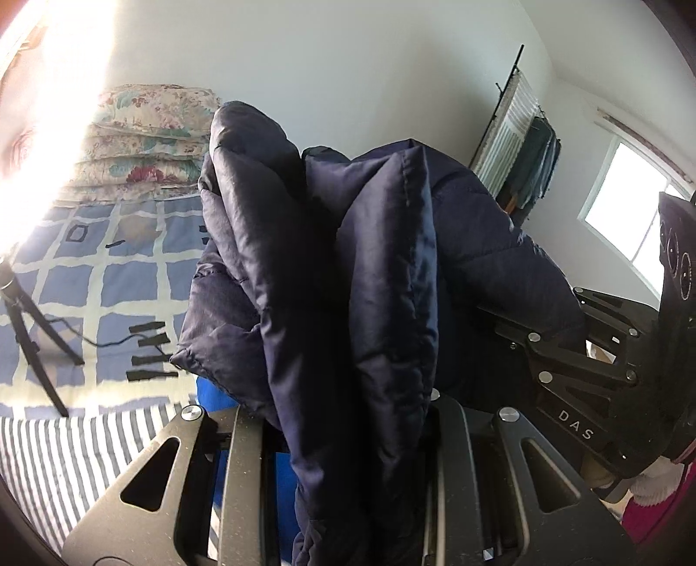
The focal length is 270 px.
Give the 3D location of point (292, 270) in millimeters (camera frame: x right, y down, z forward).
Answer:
(-15, -2, 73)

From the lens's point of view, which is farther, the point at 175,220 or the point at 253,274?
the point at 175,220

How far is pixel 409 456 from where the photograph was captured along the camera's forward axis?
6.0 centimetres

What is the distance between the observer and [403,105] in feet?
3.963

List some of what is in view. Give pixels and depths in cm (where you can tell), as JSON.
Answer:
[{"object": "black tripod", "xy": [22, 332]}, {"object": "blue checked cover", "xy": [131, 279], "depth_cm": 38.3}, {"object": "dark navy puffer jacket", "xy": [348, 283]}, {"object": "grey-and-white striped sheet", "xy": [52, 457]}]

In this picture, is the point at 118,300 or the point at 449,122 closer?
the point at 118,300

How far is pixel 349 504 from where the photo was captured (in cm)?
5.6

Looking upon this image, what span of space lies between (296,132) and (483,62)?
1.342 meters

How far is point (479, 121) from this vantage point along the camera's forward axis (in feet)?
5.018

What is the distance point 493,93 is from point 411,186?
83.15 inches

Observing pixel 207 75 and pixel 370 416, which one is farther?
pixel 207 75

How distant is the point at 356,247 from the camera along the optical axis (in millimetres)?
75

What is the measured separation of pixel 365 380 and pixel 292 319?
0.083ft

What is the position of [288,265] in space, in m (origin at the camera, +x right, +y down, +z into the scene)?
(-0.016, -0.003, 0.073)

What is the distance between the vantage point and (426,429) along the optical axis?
70 mm

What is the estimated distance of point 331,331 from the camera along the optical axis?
0.073 meters

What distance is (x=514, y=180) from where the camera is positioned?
67.72 inches

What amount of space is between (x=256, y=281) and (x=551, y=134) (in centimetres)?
232.5
